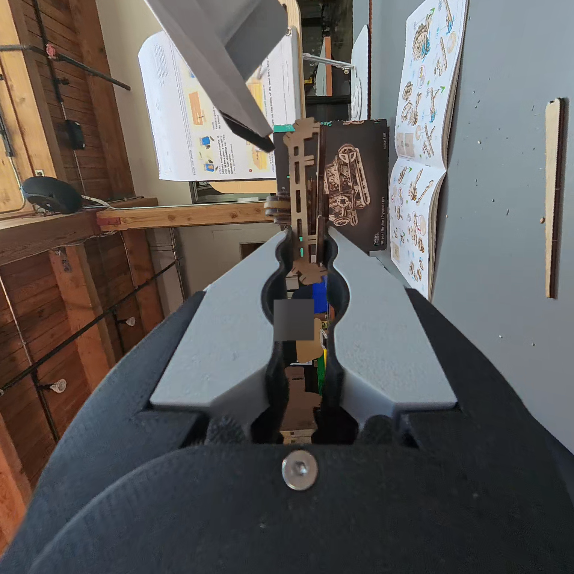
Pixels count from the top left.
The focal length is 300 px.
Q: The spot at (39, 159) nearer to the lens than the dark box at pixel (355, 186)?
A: no
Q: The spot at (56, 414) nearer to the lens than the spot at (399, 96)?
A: no
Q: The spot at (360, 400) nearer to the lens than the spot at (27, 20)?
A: yes
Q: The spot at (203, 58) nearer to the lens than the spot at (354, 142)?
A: yes
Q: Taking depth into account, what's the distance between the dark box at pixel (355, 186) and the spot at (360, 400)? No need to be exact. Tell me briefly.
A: roughly 425 mm
